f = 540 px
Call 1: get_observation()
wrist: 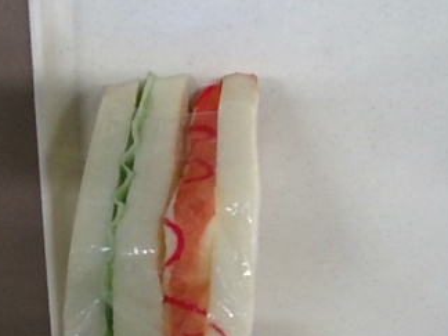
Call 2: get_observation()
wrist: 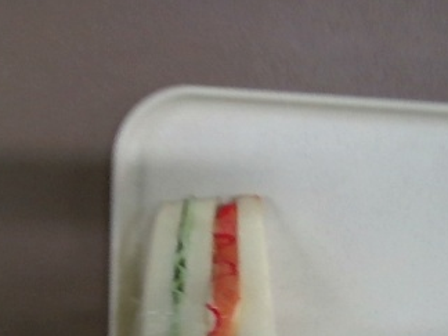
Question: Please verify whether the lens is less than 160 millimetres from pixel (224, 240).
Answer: no

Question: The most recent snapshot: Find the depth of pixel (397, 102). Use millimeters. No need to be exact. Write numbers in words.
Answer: two hundred fifty-one millimetres

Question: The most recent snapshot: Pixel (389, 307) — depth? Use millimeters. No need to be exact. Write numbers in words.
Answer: two hundred fifty-nine millimetres

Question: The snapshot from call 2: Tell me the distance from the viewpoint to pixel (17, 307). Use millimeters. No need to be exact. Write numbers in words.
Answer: two hundred sixty-five millimetres

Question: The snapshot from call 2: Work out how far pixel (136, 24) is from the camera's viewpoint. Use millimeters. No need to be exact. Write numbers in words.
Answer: two hundred fifty-three millimetres

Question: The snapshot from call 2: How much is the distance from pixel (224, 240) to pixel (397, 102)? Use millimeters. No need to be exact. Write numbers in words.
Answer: one hundred two millimetres

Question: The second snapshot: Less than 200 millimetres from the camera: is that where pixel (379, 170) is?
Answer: no

